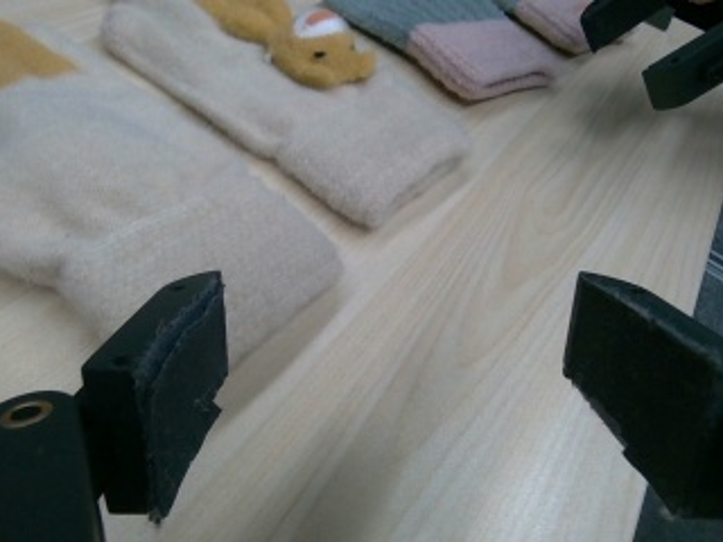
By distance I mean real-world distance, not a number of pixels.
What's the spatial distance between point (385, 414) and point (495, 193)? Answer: 11.9 cm.
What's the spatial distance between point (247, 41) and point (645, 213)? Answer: 20.7 cm.
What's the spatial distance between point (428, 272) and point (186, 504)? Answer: 11.1 cm.
